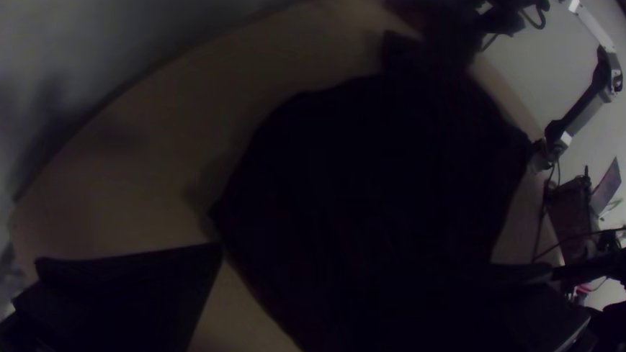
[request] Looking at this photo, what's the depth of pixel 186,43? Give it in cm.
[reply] around 43.5 centimeters
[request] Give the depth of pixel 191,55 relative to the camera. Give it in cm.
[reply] around 32.8 centimeters
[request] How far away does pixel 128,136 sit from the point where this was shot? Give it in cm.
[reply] around 25.9 centimeters
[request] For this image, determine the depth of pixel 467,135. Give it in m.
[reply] around 0.381 meters
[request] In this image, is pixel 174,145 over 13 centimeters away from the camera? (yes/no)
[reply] yes
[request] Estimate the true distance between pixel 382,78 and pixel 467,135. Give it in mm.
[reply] around 187 millimeters
